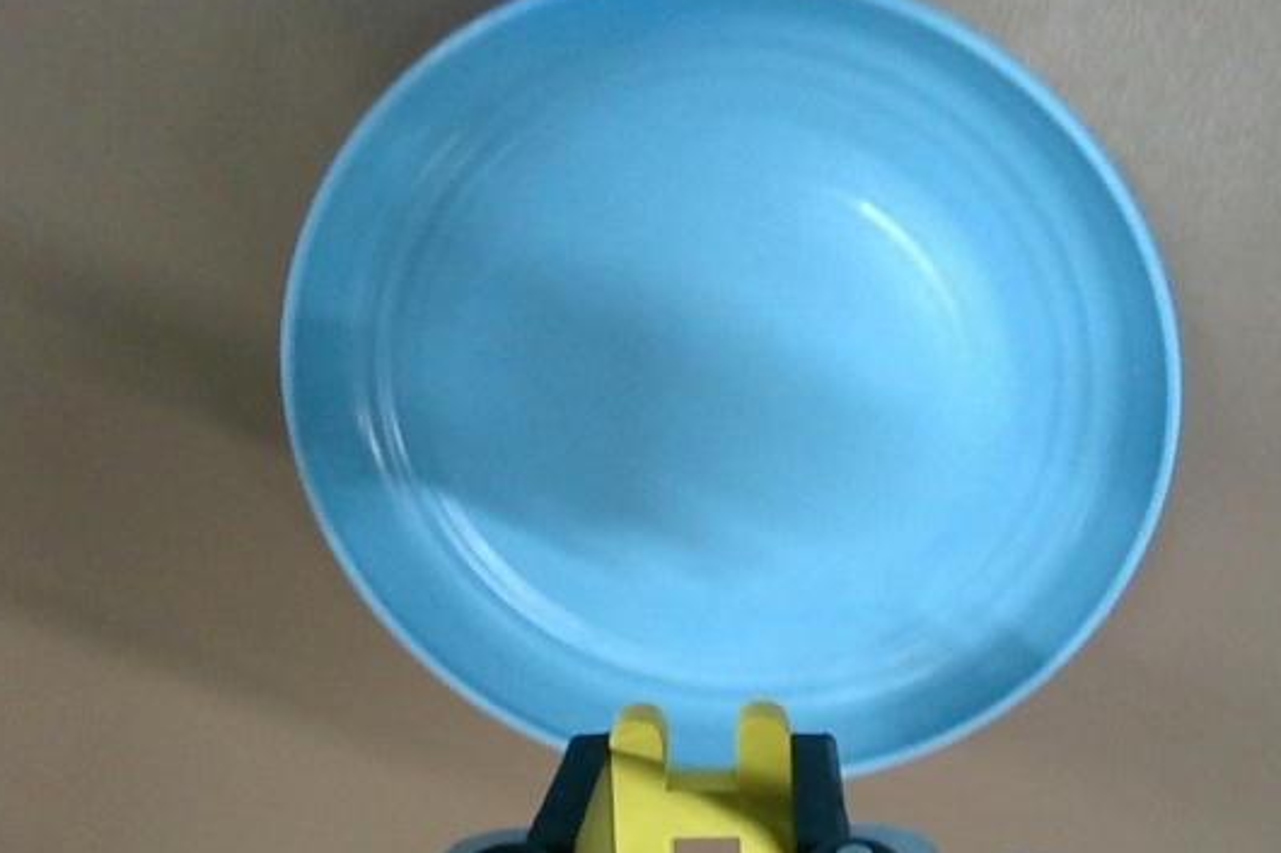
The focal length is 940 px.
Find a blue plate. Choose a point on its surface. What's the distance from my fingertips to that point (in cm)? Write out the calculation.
Where the fingertips would meet: at (702, 779), depth ~ 16.4 cm
Blue plate: at (728, 356), depth ~ 21.7 cm
Forward = object depth - fingertip depth = 21.7 - 16.4 = 5.3 cm
Right of the fingertips ~ 0.3 cm
Down from the fingertips ~ -7.9 cm
Total distance = sqrt(forward**2 + right**2 + down**2) = sqrt(5.3**2 + 0.3**2 + (-7.9)**2) = 9.5 cm
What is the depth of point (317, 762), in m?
0.289
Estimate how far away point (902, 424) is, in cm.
22.2
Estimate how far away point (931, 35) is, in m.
0.174
